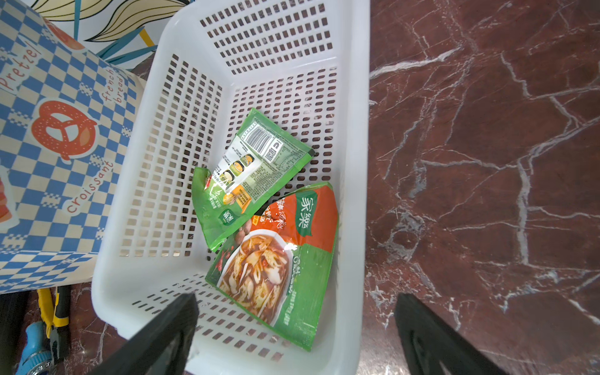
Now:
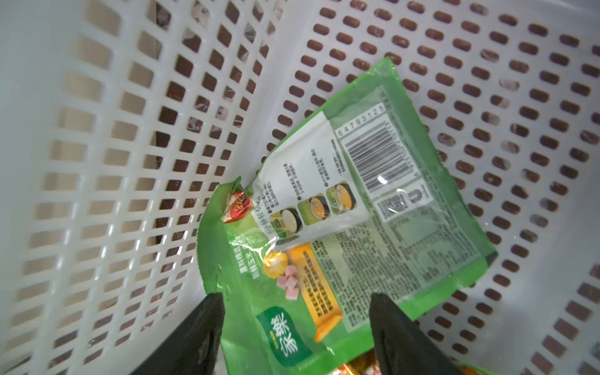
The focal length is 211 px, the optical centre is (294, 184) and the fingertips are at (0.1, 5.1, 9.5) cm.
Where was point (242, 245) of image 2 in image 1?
[213, 196]
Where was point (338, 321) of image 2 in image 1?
[250, 201]
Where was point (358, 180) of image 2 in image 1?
[254, 151]
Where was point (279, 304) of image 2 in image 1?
[226, 208]
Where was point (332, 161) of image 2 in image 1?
[241, 148]
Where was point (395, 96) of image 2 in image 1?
[260, 117]
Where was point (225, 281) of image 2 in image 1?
[206, 212]
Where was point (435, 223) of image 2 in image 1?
[288, 152]
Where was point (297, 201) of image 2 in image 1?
[228, 166]
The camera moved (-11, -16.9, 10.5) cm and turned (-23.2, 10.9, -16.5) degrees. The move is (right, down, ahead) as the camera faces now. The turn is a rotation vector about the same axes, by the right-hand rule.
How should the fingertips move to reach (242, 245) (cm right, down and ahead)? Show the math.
Same point in image 1: (213, 196)
Lens distortion: small
With the camera's turn undone = (213, 196) rotated by (23.2, -10.9, 16.5) degrees = (166, 69)
Shift in y = 69 - 245 = -176 px
Pixels from centre = 69 - 184 = -115 px
Depth = (focal length · move down - pixels from centre · move ahead) / shift = (211 · (-16.9) - (-115) · 10.5) / (-176) = (-3565.9 - (-1207.5)) / (-176) = -2358.4 / (-176) = 13.4 cm
Right of the camera ≈ -3.3 cm
Down from the camera ≈ 3.6 cm
Offset = (right, down, depth) - fingertips = (-3.3, 3.6, 13.4) - (0.1, 5.1, 9.5) = (-3.4, -1.5, 3.9) cm
Between the fingers? no
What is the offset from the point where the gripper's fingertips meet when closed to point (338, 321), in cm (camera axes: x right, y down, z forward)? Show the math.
Same point in image 1: (250, 201)
Lens distortion: small
With the camera's turn undone = (250, 201) rotated by (23.2, -10.9, 16.5) degrees = (211, 90)
Shift in y = 90 - 321 = -231 px
Pixels from centre = 90 - 184 = -94 px
Depth = (focal length · move down - pixels from centre · move ahead) / shift = (211 · (-16.9) - (-94) · 10.5) / (-231) = (-3565.9 - (-987)) / (-231) = -2578.9 / (-231) = 11.2 cm
Right of the camera ≈ 2.4 cm
Down from the camera ≈ 6.8 cm
Offset = (right, down, depth) - fingertips = (2.4, 6.8, 11.2) - (0.1, 5.1, 9.5) = (2.3, 1.7, 1.7) cm
Between the fingers? no
